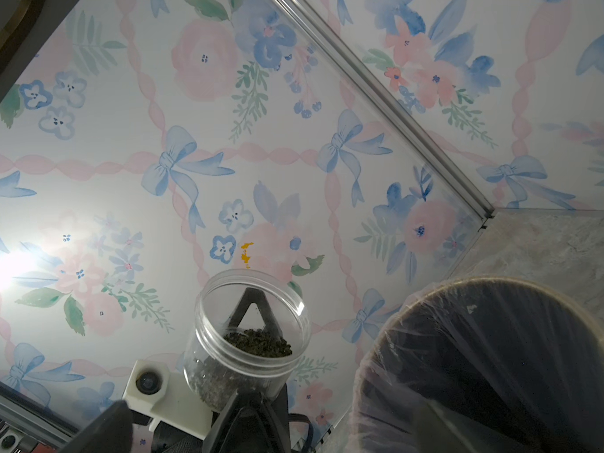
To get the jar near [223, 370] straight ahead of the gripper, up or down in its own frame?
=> down
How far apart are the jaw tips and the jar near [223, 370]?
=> 10.6 cm
